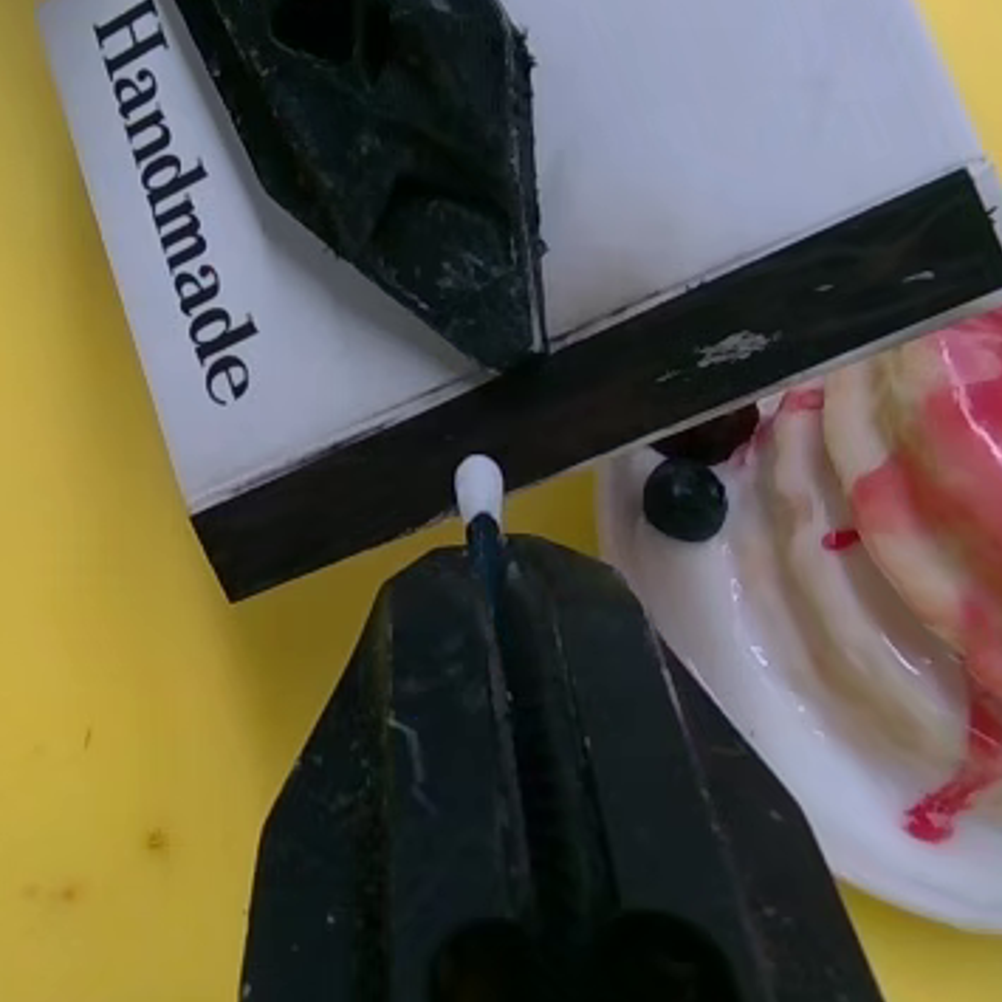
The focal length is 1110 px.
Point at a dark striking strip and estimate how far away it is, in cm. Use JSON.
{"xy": [918, 255], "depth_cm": 9.4}
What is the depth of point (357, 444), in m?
0.115
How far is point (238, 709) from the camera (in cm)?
16.3
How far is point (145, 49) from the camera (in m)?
0.130
